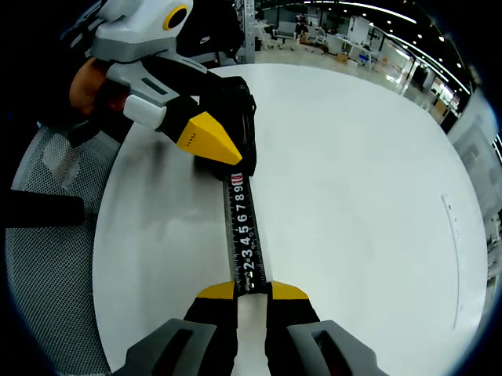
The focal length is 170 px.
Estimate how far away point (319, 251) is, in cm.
13.7
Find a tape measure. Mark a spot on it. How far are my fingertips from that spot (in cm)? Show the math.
Where the fingertips would meet: at (257, 275), depth ≈ 12.5 cm
Tape measure: at (245, 248), depth ≈ 11.7 cm
Forward = object depth − fingertip depth = 11.7 − 12.5 = -0.8 cm
Right of the fingertips ≈ -1.0 cm
Down from the fingertips ≈ -2.6 cm
Distance = √(forward² + right² + down²) = √((-0.8)² + (-1.0)² + (-2.6)²) = 2.9 cm
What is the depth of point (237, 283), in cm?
10.5
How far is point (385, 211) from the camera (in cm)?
15.0
